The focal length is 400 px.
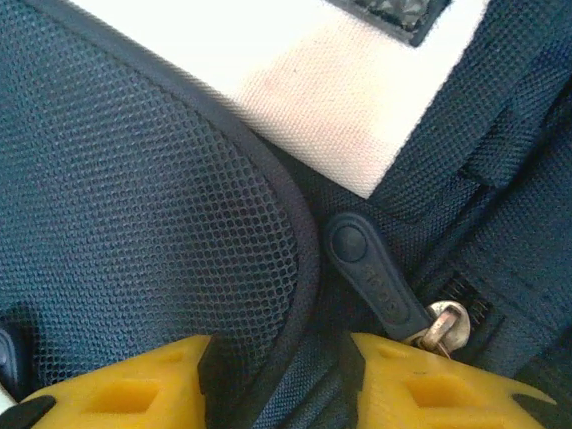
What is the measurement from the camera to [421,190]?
0.082 meters

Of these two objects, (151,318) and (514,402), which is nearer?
(514,402)

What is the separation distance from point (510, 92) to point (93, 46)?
0.297 ft

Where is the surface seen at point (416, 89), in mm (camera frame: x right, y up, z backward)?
(26, 25, -79)

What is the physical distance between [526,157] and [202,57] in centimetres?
7.2

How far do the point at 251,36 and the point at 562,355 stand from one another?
0.095 m

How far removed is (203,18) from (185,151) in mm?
29

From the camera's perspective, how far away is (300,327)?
0.087 m

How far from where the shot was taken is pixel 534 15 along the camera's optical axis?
0.073m

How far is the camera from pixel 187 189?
88 millimetres

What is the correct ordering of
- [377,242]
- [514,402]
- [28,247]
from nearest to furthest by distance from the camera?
1. [514,402]
2. [377,242]
3. [28,247]

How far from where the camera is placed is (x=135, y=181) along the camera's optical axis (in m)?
0.092

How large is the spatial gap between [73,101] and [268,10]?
0.167 feet

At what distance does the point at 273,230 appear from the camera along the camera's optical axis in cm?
8.4

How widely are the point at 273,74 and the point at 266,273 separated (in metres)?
0.043

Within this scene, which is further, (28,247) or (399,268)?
(28,247)

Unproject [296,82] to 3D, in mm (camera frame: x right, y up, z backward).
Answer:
(2, 28, -82)

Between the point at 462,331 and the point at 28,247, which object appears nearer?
the point at 462,331

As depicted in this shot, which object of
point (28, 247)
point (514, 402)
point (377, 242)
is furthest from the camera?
point (28, 247)

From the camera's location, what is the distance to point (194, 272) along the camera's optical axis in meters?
0.091

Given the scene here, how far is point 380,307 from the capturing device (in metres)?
0.085

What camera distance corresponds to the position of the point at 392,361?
7.6cm

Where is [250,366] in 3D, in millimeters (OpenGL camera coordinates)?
(-8, -34, -89)
